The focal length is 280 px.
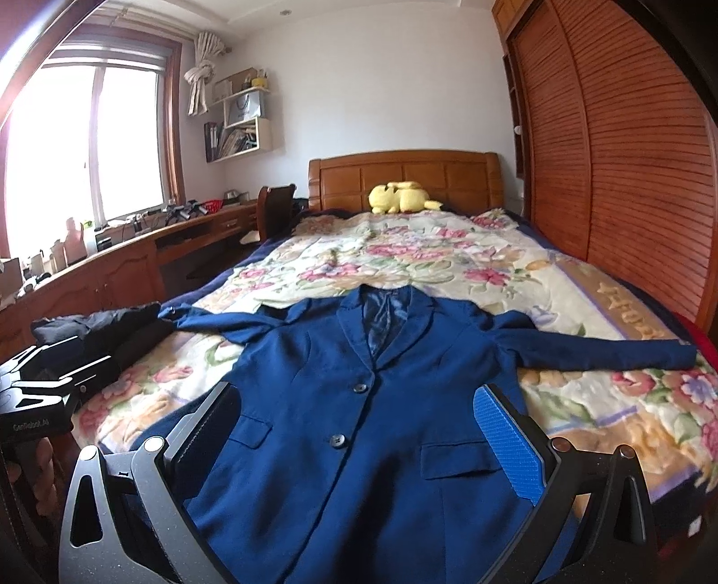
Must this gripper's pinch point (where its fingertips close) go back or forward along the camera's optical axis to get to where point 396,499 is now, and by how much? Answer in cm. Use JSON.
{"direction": "forward", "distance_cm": 7.7}

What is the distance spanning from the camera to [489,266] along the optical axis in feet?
2.710

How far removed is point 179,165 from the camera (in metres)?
1.527

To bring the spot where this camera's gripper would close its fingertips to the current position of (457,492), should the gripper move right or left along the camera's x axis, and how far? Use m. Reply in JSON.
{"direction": "right", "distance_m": 0.092}

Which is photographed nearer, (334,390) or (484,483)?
(484,483)

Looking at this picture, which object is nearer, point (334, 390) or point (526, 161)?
point (334, 390)

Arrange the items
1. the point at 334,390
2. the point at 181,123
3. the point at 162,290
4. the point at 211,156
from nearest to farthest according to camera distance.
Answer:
1. the point at 334,390
2. the point at 162,290
3. the point at 181,123
4. the point at 211,156

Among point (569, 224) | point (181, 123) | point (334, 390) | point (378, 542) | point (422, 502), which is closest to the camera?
point (378, 542)

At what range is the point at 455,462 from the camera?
0.771 feet

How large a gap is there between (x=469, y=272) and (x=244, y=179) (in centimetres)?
212.4

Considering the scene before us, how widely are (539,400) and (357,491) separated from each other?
0.916 ft

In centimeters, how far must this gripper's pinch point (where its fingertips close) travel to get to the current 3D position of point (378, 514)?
16.2

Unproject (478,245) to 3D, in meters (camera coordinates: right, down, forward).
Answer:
(0.486, -0.240, 1.022)

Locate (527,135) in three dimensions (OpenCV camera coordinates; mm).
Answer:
(1021, -1025, 1194)

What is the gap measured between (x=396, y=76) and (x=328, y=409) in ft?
7.300

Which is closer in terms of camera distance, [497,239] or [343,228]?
[497,239]

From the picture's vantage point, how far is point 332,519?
0.610ft

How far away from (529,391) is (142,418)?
0.570 m

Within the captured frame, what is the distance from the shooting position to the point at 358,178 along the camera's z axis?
1851 millimetres

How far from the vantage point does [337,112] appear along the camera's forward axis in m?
1.736

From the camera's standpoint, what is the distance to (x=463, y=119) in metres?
1.581

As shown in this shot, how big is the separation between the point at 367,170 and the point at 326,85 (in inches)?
32.71

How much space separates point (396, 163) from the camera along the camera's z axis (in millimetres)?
1772

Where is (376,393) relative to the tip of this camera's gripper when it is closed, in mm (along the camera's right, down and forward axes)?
(24, 83, 233)

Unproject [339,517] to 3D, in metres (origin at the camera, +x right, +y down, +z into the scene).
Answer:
(-0.015, 0.183, 0.188)

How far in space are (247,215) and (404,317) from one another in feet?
5.768

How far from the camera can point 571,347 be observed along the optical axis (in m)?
0.355
